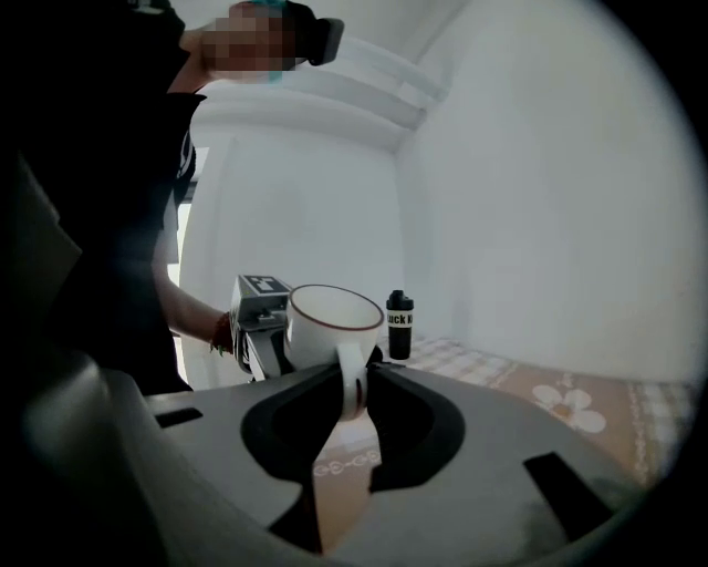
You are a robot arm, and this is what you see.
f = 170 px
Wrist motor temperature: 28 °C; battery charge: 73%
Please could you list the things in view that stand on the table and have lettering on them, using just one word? Bottle
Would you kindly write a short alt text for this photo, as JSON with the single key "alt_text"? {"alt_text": "A gripper holding a white mug with a brown rim, with a person in dark clothing standing to the left"}
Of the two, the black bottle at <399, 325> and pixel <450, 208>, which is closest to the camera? the black bottle at <399, 325>
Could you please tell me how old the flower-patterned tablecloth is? I'm afraid the photo can't tell me how old the tablecloth is.
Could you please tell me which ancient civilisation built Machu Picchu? The Inca
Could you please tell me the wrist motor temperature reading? 28 °C
